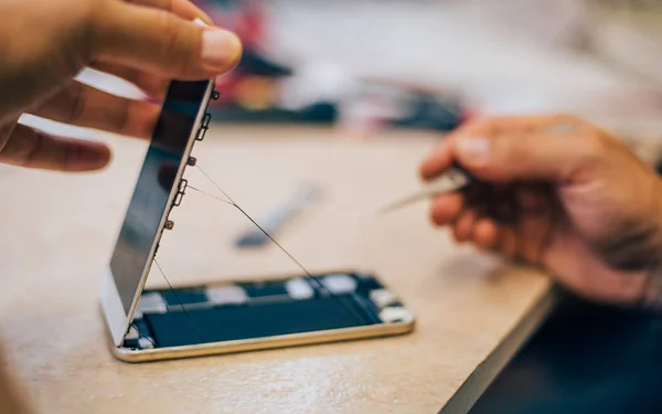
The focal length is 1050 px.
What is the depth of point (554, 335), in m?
0.59
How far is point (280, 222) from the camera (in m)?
0.60
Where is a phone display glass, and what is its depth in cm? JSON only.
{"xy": [155, 187], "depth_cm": 44.8}
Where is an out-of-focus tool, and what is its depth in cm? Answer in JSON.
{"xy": [436, 188], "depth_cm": 64.2}
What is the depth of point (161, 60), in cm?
39.5
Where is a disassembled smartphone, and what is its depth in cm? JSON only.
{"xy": [224, 299], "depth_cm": 48.4}
